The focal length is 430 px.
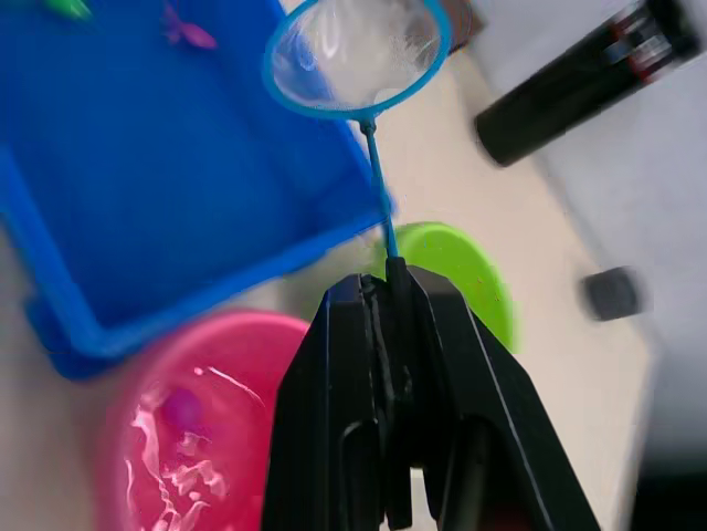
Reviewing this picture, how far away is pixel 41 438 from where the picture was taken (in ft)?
0.640

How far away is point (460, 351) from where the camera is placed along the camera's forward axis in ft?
0.208

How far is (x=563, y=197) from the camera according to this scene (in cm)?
67.3

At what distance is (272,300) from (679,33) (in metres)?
0.479

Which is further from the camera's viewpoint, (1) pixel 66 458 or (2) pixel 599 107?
(2) pixel 599 107

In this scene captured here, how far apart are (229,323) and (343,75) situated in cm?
12.4

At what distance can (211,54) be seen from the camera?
1.081 feet

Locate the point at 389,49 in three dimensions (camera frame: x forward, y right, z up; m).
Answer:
(0.174, 0.016, 0.085)

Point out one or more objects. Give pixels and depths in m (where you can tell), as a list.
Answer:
- net (356, 53)
- pink bucket (192, 448): 0.217 m

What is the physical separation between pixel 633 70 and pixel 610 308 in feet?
1.027

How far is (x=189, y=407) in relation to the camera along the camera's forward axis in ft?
0.720

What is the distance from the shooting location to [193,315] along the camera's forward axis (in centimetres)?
17.7

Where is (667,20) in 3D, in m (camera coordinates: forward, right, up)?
(0.423, 0.317, 0.239)

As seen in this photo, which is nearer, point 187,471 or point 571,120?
point 187,471

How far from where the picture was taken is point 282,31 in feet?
0.608

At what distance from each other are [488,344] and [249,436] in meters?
0.203

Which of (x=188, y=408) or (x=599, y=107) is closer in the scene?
(x=188, y=408)

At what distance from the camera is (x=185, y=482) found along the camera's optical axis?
211 millimetres
